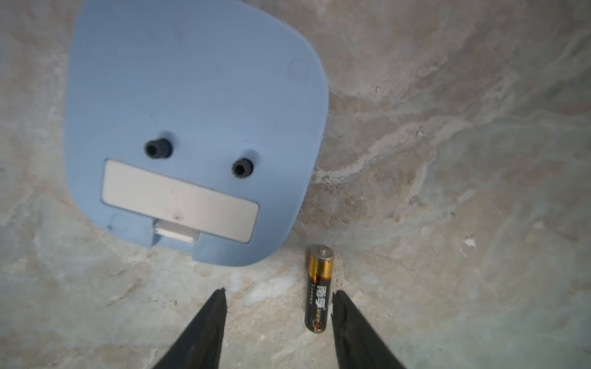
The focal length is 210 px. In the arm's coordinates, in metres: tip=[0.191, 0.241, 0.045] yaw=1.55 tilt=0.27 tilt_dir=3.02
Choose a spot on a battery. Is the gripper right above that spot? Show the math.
Battery: pixel (321, 260)
Where the gripper would land: (282, 259)
Error right in the picture: about 0.022 m
Error up in the picture: about 0.007 m
Picture right, in the arm's axes = (cos(yaw), sin(yaw)) = (cos(1.55), sin(1.55)) = (0.021, 1.000)
Picture up, in the arm's axes = (-sin(yaw), cos(yaw)) = (-1.000, 0.021)
Move = error right * picture right + error up * picture up = 0.022 * (0.021, 1.000) + 0.007 * (-1.000, 0.021) = (-0.007, 0.022) m
Target = tip + move = (0.191, 0.241) + (-0.007, 0.022) = (0.184, 0.263) m
Length of the move = sqrt((-0.007)^2 + 0.022^2) = 0.023 m
Lined up (within 0.02 m)? 0.023 >= 0.02, so no
